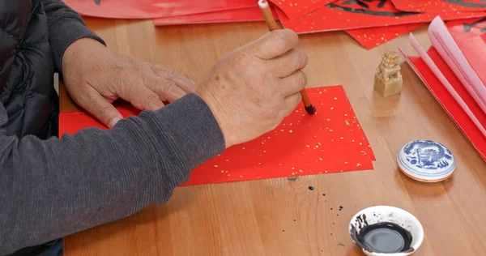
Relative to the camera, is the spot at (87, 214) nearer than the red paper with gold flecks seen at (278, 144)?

Yes.

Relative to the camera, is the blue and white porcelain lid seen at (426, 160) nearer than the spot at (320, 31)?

Yes.

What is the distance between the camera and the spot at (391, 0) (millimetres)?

About 1565 mm.

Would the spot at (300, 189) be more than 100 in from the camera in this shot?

No.

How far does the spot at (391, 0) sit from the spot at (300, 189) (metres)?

About 0.506 m.

